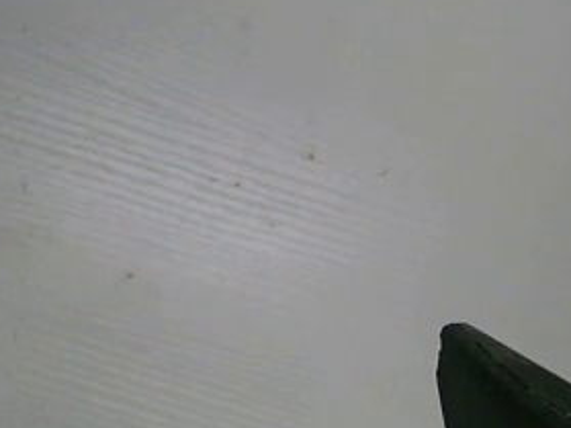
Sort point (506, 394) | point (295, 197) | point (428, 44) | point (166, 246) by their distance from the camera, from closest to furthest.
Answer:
point (506, 394) → point (166, 246) → point (295, 197) → point (428, 44)

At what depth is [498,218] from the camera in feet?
1.339

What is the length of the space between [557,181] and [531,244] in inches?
1.46

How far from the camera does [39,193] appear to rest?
32.8cm

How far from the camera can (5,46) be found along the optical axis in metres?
0.329

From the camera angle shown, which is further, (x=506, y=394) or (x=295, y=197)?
(x=295, y=197)

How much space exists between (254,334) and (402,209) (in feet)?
0.308

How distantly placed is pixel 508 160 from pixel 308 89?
0.367 ft

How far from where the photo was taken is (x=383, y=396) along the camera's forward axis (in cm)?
37.6

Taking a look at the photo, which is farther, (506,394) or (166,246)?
(166,246)

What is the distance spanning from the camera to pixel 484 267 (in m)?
0.402

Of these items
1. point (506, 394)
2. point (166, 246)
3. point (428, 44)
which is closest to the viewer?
point (506, 394)

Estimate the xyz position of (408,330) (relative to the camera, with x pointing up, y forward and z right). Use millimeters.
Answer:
(-55, 384, 57)

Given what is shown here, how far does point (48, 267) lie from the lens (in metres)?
0.326

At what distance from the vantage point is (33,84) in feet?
1.089

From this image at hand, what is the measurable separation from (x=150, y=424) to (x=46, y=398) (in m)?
0.045

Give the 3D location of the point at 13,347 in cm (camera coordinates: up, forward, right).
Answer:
(-5.4, 31.8, -11.0)

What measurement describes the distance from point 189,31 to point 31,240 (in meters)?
0.115

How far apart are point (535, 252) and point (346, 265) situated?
105 millimetres

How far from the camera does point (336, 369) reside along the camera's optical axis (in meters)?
0.368

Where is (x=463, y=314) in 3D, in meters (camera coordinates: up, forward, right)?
(-0.049, 0.395, 0.085)

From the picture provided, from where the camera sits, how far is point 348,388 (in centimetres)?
37.0
